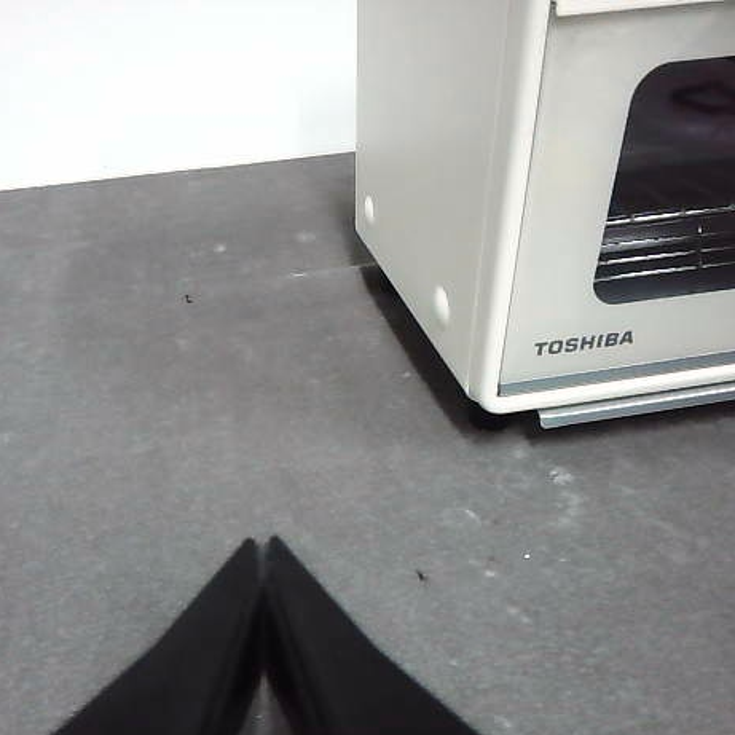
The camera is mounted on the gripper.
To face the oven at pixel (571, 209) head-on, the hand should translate 106 mm to the right and 39 mm up.
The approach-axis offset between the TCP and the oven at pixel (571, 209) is 155 mm.
